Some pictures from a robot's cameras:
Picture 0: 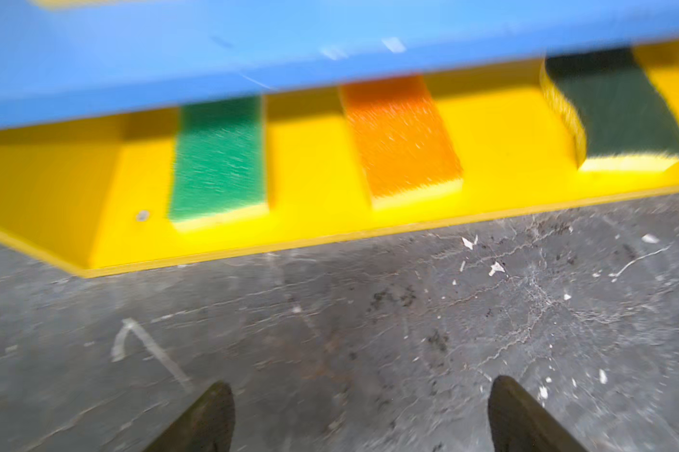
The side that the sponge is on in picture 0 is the left.
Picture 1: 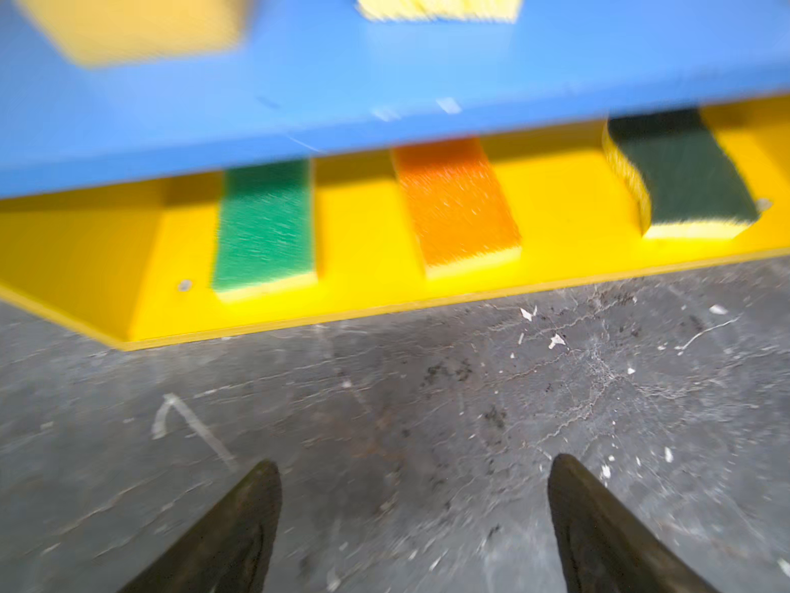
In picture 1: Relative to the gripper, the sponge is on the left.
